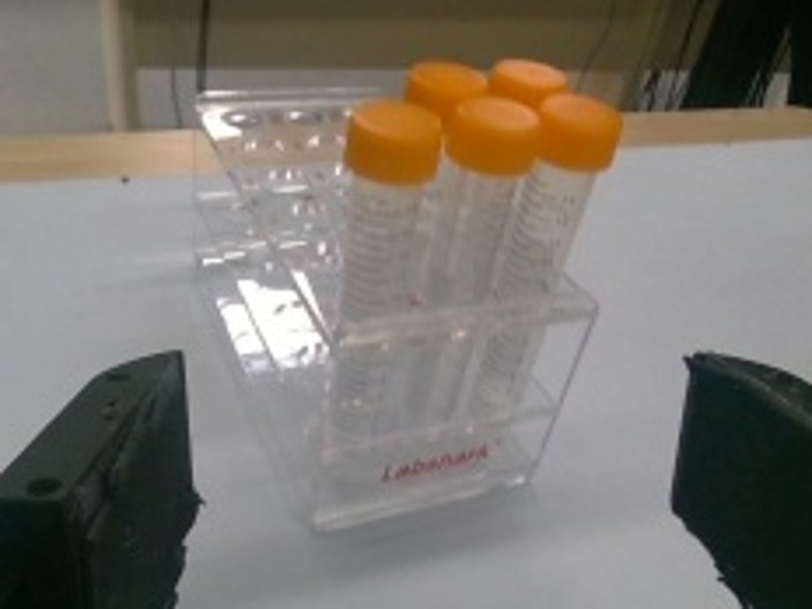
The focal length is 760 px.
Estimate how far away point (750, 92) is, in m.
1.44
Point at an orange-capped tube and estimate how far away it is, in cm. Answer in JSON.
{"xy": [530, 82], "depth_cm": 19.3}
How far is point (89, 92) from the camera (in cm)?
218.0
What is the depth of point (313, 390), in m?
0.27
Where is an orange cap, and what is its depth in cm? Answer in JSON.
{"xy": [390, 155], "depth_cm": 16.8}
